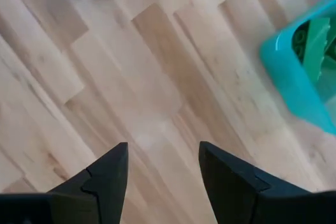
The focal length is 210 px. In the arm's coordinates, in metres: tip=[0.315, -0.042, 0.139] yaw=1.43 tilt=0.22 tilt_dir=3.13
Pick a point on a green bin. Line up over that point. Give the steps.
Green bin: pixel (296, 83)
Going straight down, the gripper lands at: (158, 112)
Gap right in the image: about 0.137 m
Gap up in the image: about 0.037 m
Image right, in the arm's axes = (cos(yaw), sin(yaw)) = (cos(1.43), sin(1.43)) = (0.140, 0.990)
Image up, in the arm's axes = (-sin(yaw), cos(yaw)) = (-0.990, 0.140)
Move = gap right * image right + gap up * image up = 0.137 * (0.140, 0.990) + 0.037 * (-0.990, 0.140) = (-0.017, 0.141) m
Target = tip + move = (0.315, -0.042) + (-0.017, 0.141) = (0.298, 0.099) m
Length of the move = sqrt((-0.017)^2 + 0.141^2) = 0.142 m
Lined up to begin with (within 0.02 m)? 0.142 >= 0.02, so no
